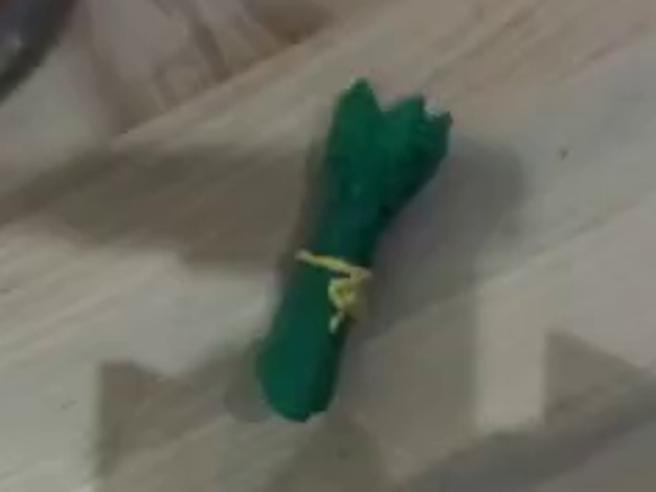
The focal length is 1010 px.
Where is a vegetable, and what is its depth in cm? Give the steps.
Location: (346, 246)
Edge pixels: (299, 420), (398, 101)
Span in pixels = √((398 − 299)² + (420 − 101)²) = 334 px
Physical span ≈ 9.5 cm
Distance = focal length × physical span / span in pixels = 1010 × 9.5 / 334 = 28.7 cm
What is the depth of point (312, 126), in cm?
31.0
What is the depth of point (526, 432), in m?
0.324
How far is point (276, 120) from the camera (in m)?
0.310
